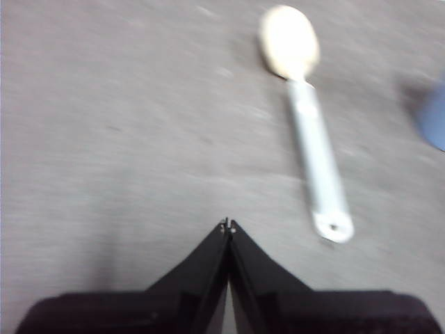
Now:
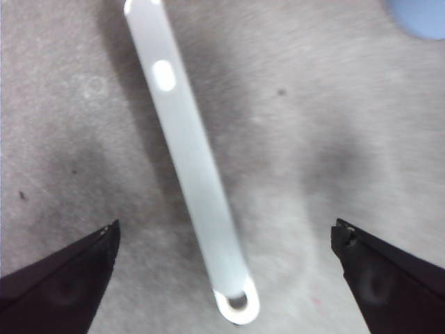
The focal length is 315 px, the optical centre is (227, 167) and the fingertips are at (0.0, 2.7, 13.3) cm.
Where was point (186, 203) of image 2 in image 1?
[310, 166]
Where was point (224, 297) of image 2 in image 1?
[327, 219]
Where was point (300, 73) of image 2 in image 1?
[373, 142]
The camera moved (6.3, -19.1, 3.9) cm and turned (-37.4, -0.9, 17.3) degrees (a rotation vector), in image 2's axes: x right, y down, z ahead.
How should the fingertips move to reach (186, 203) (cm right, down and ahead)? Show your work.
Match in image 1: (310, 166)
Lens distortion: small
Corrected for the turn = (310, 166) rotated by (37.4, 0.9, -17.3) degrees = (297, -110)
Parallax in y = -110 − 203 = -313 px
Pixels from centre = -110 − 167 = -277 px
Depth = (focal length × move down − pixels from centre × move ahead) / parallax = (315 × (-19.1) − (-277) × 3.9) / (-313) = (-6016.5 − (-1080.3)) / (-313) = -4936.2 / (-313) = 15.8 cm
Right of the camera = (x − centre x) × depth / focal length = (186 − 227) × 15.8 / 315 = -2.1 cm
Down from the camera = (y − centre y) × depth / focal length = (203 − 167) × 15.8 / 315 = 1.8 cm
From the fingertips = (right, down, depth) − fingertips = (-2.1, 1.8, 15.8) − (0.0, 2.7, 13.3) = (-2.1, -0.9, 2.5) cm
Between the fingers? no
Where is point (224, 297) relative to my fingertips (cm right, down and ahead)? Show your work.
Match in image 1: (327, 219)
Lens distortion: small
Corrected for the turn = (327, 219) rotated by (37.4, 0.9, -17.3) degrees = (326, -39)
Parallax in y = -39 − 297 = -336 px
Pixels from centre = -39 − 167 = -206 px
Depth = (focal length × move down − pixels from centre × move ahead) / parallax = (315 × (-19.1) − (-206) × 3.9) / (-336) = (-6016.5 − (-803.4)) / (-336) = -5213.1 / (-336) = 15.5 cm
Right of the camera = (x − centre x) × depth / focal length = (224 − 227) × 15.5 / 315 = -0.1 cm
Down from the camera = (y − centre y) × depth / focal length = (297 − 167) × 15.5 / 315 = 6.4 cm
From the fingertips = (right, down, depth) − fingertips = (-0.1, 6.4, 15.5) − (0.0, 2.7, 13.3) = (-0.1, 3.7, 2.2) cm
Between the fingers? no
